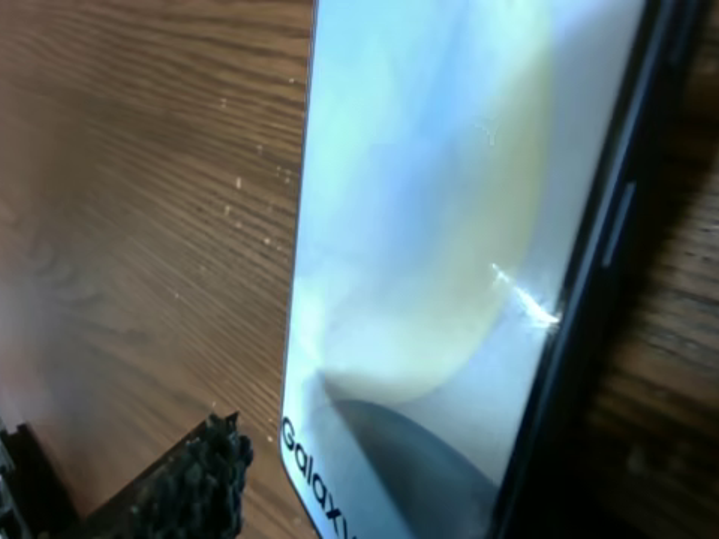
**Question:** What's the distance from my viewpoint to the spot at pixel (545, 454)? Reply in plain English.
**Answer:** About 85 millimeters from the camera.

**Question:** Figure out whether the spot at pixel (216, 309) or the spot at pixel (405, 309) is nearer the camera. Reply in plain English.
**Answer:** The spot at pixel (405, 309) is nearer.

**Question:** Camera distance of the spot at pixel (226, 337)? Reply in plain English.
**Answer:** About 162 millimeters from the camera.

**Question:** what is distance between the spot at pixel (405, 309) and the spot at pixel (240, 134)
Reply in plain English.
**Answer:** Estimated: 75 millimeters.

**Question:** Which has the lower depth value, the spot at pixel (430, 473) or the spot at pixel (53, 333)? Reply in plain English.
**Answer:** The closer one is the spot at pixel (430, 473).

